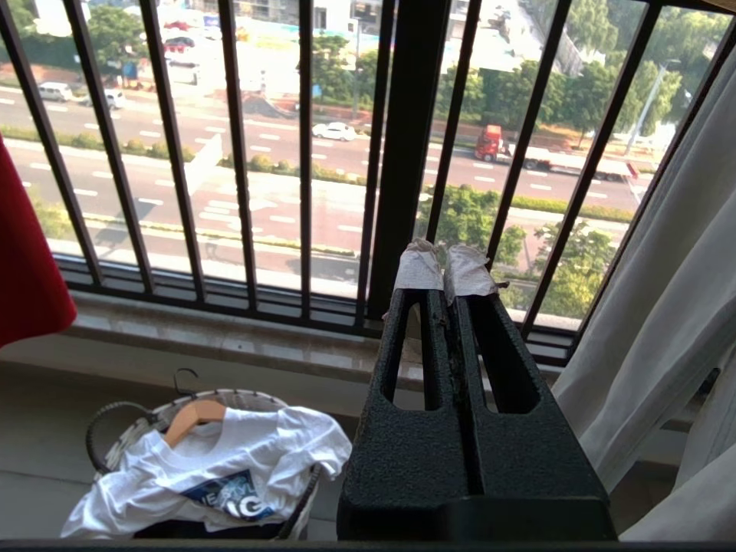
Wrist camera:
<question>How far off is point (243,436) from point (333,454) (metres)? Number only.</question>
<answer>0.177</answer>
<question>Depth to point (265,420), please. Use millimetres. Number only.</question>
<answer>929</answer>
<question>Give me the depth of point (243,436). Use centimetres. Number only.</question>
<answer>92.0</answer>
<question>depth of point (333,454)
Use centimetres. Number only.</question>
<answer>86.2</answer>
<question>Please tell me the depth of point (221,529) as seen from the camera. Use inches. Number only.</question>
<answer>32.2</answer>
